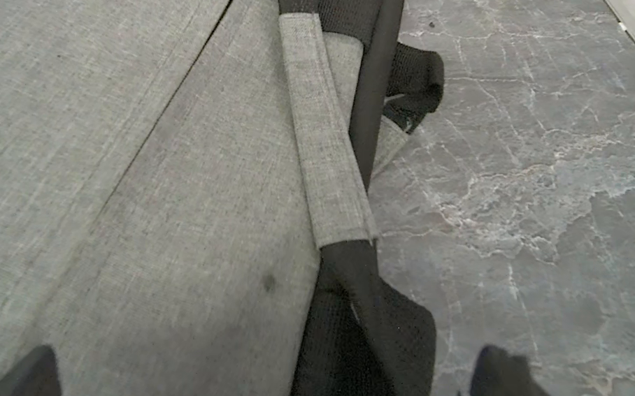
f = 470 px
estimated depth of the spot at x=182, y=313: 0.125 m.
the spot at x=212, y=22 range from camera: 0.180 m.
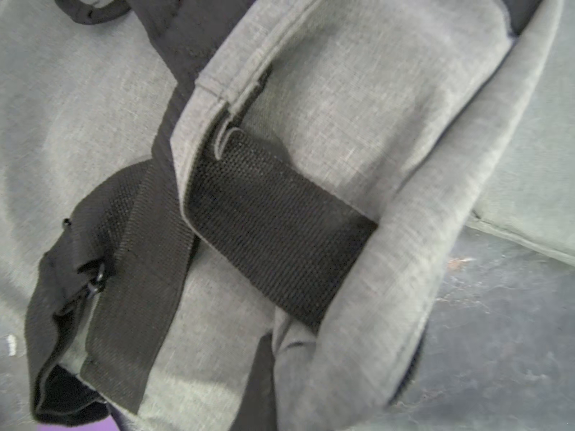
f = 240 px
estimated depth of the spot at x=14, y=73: 0.134 m.
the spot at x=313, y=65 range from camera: 0.087 m.
